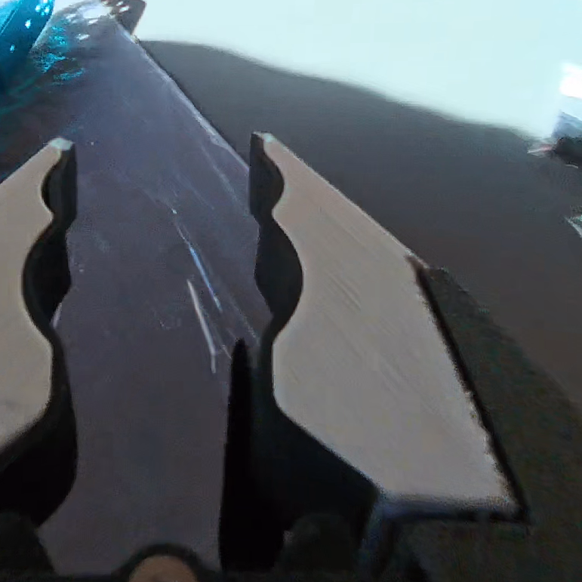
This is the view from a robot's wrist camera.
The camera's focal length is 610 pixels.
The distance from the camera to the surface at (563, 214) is 252mm.
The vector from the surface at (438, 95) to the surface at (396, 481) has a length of 233mm.
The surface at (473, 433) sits 77mm from the camera.
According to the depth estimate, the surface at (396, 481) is 71mm from the camera.
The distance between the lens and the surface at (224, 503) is 194mm.
